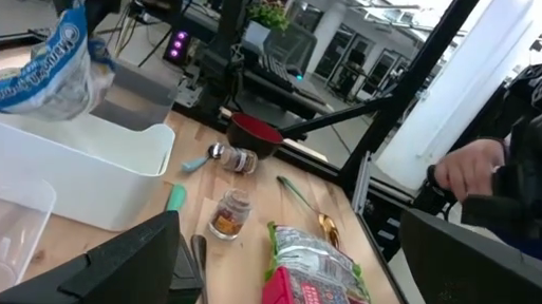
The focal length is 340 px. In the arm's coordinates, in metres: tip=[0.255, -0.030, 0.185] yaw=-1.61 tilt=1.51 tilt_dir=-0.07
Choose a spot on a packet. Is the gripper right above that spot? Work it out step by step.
Packet: at (41, 71)
Going straight down, the gripper lands: below the image
Offset right in the image ≈ -0.186 m
Offset up in the image ≈ 0.208 m
Image right, in the arm's axes = (cos(yaw), sin(yaw)) = (cos(-1.61), sin(-1.61)) = (-0.039, -0.999)
Image up, in the arm's axes = (-sin(yaw), cos(yaw)) = (0.999, -0.039)
Move = offset right × image right + offset up × image up = -0.186 × (-0.039, -0.999) + 0.208 × (0.999, -0.039) = (0.215, 0.178) m
New position = tip + move = (0.255, -0.030) + (0.215, 0.178) = (0.470, 0.148) m
Distance to move = √(0.215² + 0.178²) = 0.279 m
Lined up (within 0.02 m)? 0.279 ≥ 0.02, so no
